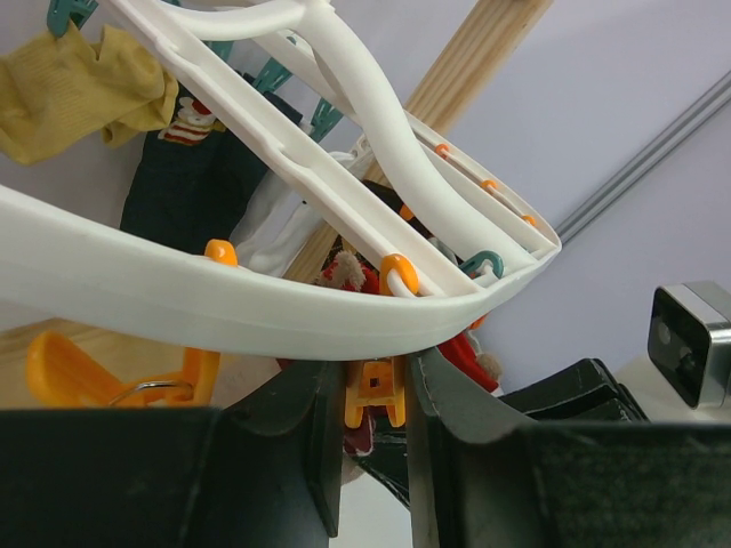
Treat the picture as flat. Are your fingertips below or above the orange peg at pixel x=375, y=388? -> above
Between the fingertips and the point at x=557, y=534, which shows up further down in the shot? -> the point at x=557, y=534
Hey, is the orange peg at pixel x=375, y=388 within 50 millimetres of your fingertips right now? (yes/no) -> yes
